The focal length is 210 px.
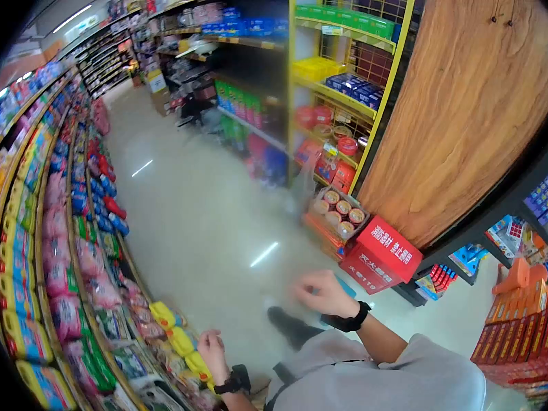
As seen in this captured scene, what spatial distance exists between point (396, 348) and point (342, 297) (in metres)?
0.196

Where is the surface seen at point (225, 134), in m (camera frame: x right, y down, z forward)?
(-0.486, -0.699, 1.976)

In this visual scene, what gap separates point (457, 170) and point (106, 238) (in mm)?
2323

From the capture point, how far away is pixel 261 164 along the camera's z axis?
175.4cm

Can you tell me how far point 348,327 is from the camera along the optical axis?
32.8cm

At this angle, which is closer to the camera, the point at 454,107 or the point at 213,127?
the point at 454,107

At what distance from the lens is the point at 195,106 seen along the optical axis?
6.889 feet

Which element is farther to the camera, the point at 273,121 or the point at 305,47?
the point at 273,121

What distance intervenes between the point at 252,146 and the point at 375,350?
5.511ft

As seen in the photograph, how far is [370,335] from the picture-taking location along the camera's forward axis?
34.0 centimetres

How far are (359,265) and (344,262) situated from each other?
0.141 meters

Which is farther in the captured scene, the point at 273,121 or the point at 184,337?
the point at 273,121

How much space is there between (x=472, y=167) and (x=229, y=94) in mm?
1666

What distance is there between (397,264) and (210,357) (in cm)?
95.5

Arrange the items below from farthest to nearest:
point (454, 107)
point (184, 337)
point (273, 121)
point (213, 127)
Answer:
point (213, 127) → point (273, 121) → point (184, 337) → point (454, 107)

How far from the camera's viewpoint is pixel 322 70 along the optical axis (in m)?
0.811

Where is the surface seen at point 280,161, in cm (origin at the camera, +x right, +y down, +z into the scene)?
(4.7, -32.2, 151.4)

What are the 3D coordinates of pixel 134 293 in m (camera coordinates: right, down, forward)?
(-0.983, 0.600, 1.125)

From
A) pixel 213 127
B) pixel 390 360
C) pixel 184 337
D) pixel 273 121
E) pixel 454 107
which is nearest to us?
pixel 390 360

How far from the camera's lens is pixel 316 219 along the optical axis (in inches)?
50.38

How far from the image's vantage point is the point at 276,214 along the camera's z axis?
1706 mm

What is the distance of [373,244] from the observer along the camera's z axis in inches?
38.57

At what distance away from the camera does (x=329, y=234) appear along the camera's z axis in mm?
1216
